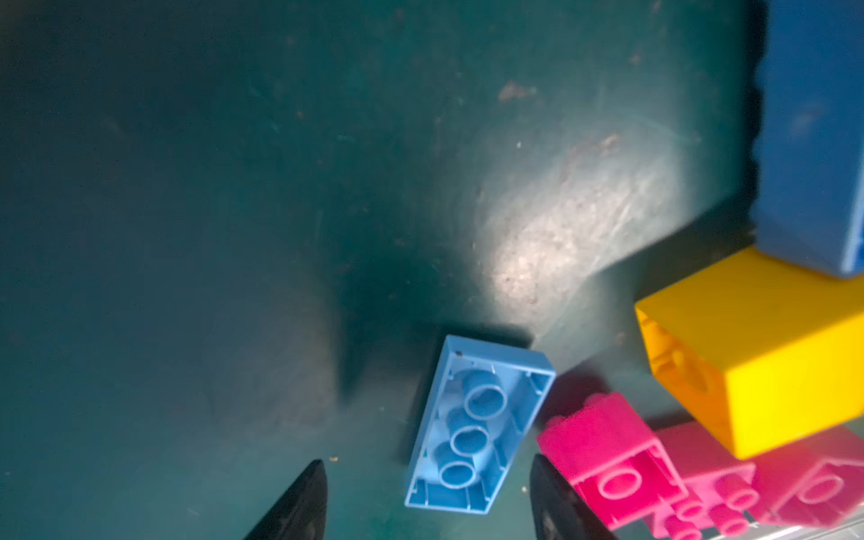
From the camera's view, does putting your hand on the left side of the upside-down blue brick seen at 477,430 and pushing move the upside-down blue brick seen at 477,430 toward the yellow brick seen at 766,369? yes
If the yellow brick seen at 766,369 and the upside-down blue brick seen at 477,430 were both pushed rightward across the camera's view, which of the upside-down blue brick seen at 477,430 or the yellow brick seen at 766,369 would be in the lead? the yellow brick
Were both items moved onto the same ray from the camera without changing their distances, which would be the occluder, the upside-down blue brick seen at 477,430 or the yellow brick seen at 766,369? the yellow brick
